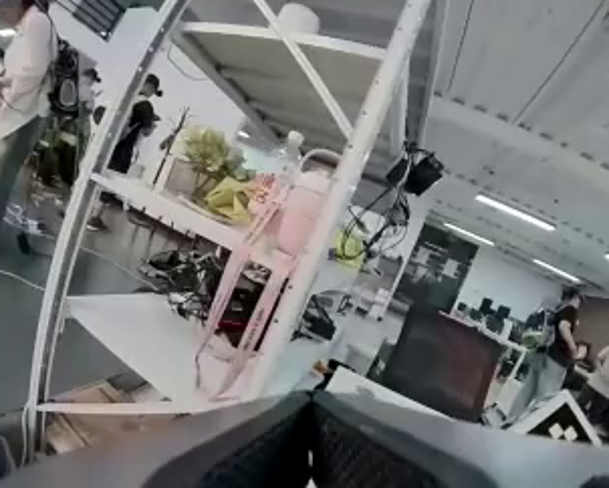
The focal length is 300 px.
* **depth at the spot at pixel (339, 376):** 0.781 metres
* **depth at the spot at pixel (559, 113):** 2.099 metres
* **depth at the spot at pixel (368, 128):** 0.455 metres
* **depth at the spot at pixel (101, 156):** 0.630 metres
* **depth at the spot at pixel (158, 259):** 2.355 metres
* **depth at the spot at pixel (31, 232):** 1.792 metres
